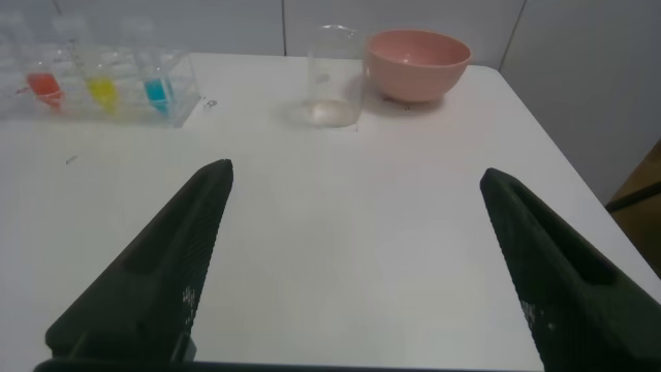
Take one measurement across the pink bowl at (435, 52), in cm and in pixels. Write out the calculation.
True span ~ 12.8 cm
Edge pixels: (367, 66), (466, 66)
Apparent span = 466 - 367 = 99 px
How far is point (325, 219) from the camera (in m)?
0.319
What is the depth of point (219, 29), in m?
0.593
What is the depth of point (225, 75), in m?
0.551
